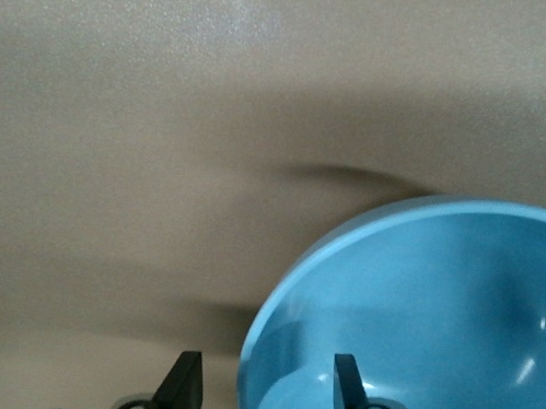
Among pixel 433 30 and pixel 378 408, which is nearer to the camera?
pixel 378 408

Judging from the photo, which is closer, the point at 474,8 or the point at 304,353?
the point at 474,8

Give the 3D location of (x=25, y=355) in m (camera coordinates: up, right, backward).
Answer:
(-0.074, -0.120, -0.206)

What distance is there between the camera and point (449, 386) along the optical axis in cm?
17.7

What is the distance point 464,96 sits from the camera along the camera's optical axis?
0.502 ft

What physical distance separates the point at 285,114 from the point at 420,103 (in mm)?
50

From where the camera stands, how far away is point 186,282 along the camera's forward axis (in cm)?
18.6

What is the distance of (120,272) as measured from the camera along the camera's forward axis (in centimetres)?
18.7

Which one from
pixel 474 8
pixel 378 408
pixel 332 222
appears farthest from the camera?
pixel 332 222

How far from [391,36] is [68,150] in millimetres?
130

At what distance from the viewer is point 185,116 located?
16.4cm

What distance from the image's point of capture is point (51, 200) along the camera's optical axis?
7.06 inches

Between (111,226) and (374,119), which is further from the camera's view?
(111,226)

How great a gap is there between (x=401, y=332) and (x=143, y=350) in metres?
0.119

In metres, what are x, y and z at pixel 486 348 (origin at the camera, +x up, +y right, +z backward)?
(-0.061, 0.091, -0.173)

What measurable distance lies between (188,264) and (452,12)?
139 mm

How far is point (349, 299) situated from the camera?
0.576 ft

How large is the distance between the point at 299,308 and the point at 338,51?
99mm

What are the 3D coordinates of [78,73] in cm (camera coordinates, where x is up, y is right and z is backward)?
(4.8, -7.2, -16.3)

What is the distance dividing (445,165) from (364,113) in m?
0.038

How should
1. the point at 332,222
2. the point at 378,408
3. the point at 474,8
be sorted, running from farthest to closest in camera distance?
the point at 332,222 → the point at 474,8 → the point at 378,408

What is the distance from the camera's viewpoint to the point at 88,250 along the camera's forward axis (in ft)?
0.608

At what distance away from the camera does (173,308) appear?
0.191 metres
